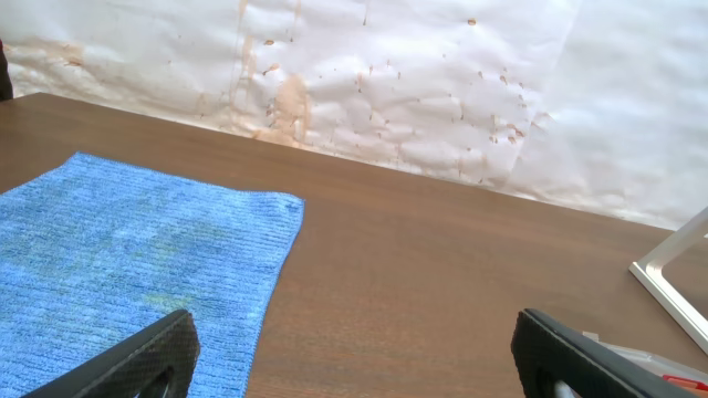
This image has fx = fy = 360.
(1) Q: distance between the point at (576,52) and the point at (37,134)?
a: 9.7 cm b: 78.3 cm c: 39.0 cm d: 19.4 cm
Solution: b
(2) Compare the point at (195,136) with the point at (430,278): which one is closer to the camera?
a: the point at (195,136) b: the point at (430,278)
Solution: b
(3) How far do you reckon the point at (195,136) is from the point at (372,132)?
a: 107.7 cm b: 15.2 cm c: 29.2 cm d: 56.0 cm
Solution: c
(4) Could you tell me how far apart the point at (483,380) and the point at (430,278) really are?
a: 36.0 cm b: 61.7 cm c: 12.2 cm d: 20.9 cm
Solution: c
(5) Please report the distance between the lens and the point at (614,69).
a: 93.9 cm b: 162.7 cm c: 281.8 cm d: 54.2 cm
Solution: d
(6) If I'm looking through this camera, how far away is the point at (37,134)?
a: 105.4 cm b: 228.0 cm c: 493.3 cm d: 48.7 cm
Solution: d
